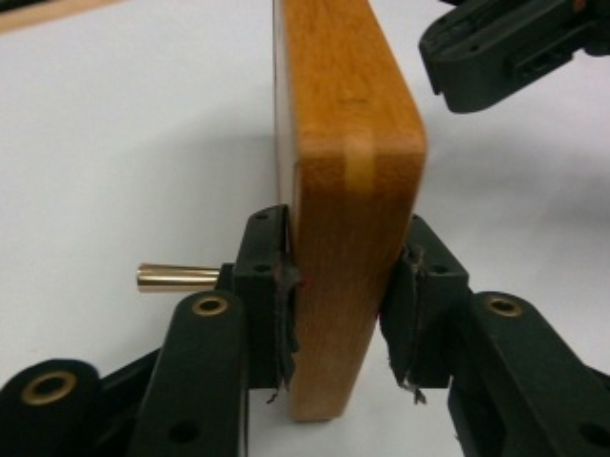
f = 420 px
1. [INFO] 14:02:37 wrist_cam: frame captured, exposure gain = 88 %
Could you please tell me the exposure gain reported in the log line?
It is 88 %.
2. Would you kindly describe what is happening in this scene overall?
Two dark gripper jaws are closed around a brown wooden block-like object with rounded corners, held above a pale surface. A shiny gold-coloured metal peg sticks out to the left behind the left jaw. Another dark mechanical part is visible at the top right.
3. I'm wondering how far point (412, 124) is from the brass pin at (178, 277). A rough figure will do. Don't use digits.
Seven centimetres
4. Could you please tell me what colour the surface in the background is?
The surface in the background is white, with some greyish shading.
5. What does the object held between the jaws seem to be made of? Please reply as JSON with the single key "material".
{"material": "wood"}
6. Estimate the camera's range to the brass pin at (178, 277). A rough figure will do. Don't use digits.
Ten centimetres
